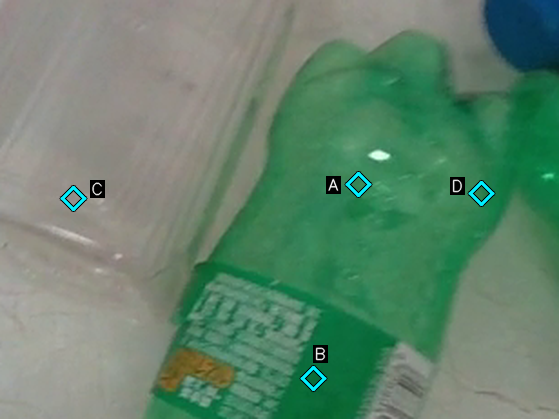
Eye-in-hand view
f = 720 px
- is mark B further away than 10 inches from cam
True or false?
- False.
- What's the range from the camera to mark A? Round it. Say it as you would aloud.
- Six inches.
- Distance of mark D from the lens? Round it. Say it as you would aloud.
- Six inches.
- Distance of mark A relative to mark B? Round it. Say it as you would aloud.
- Two inches.
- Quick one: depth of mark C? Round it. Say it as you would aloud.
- Six inches.
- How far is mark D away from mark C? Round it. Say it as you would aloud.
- Four inches.
